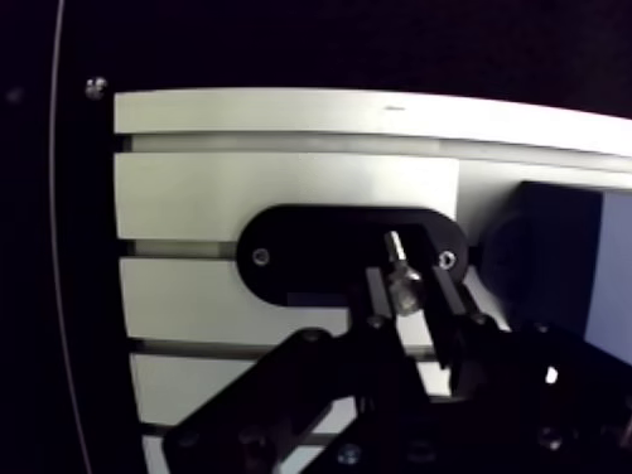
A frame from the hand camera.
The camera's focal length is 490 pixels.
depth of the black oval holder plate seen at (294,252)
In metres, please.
0.208 metres or so.
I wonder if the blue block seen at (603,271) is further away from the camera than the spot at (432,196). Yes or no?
No
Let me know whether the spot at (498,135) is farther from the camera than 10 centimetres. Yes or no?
Yes
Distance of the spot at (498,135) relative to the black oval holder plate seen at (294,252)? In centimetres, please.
About 10.9 centimetres.
